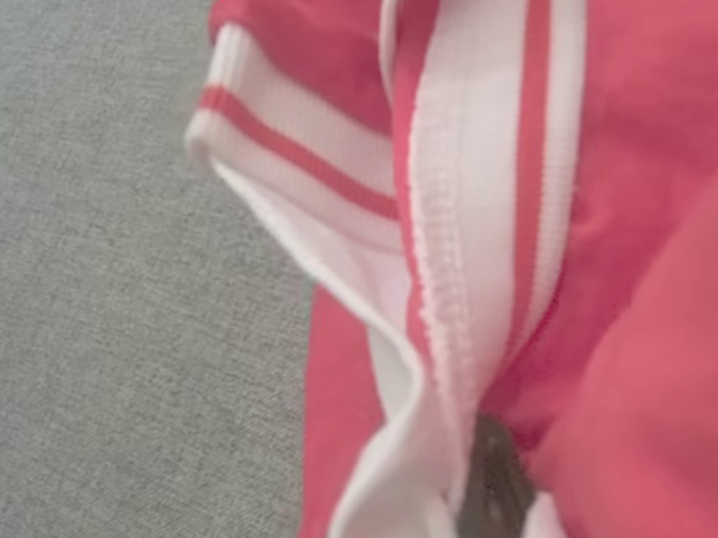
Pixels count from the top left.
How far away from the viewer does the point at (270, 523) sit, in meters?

0.152 m

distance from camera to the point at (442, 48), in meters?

0.104 m

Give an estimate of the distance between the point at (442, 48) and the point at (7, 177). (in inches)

6.9 in

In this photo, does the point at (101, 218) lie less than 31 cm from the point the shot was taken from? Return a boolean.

true

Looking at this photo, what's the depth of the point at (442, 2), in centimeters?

10.3 cm

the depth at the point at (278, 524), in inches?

5.9 in

